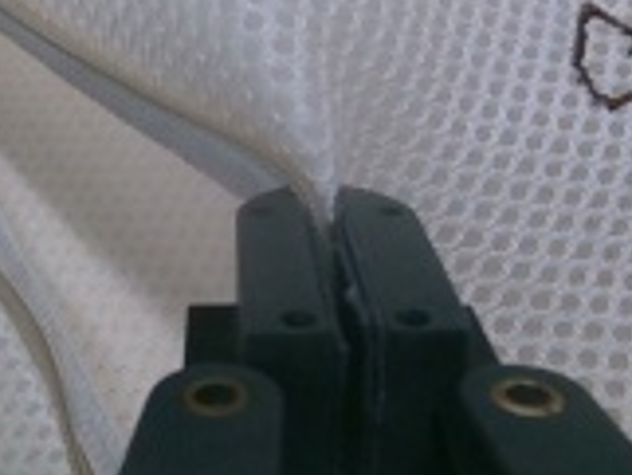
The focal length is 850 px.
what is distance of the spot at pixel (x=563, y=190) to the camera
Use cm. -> about 13.8cm
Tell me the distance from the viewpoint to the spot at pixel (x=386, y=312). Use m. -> about 0.083m
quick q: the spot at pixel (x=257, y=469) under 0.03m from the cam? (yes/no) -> no
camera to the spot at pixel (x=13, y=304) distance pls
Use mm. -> about 146mm
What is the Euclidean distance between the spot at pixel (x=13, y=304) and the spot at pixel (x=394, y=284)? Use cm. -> about 8.5cm
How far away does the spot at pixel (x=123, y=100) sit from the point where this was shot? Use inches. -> about 5.9in
